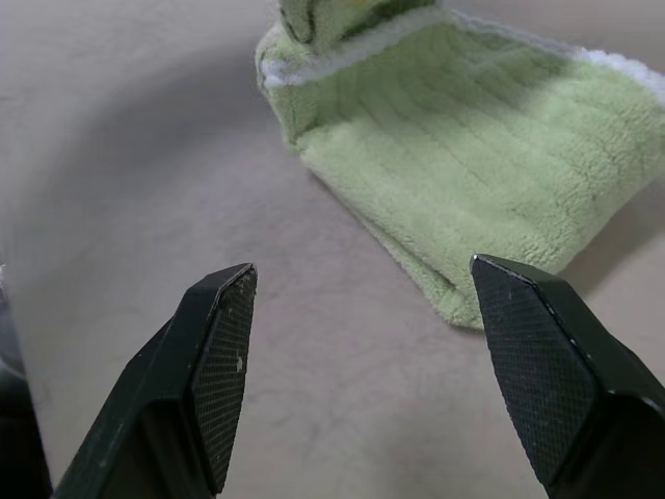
The estimated depth of the spot at pixel (481,44) from the camera is 22 cm.
Between the spot at pixel (454,381) and the folded towel at pixel (488,156), the object deeper in the scene is the folded towel at pixel (488,156).
Measured from the camera, the closer of the spot at pixel (343,335) and the spot at pixel (234,393) is the spot at pixel (234,393).
A straight line from the spot at pixel (481,44) to the folded towel at pixel (488,156) would be 8 cm long.
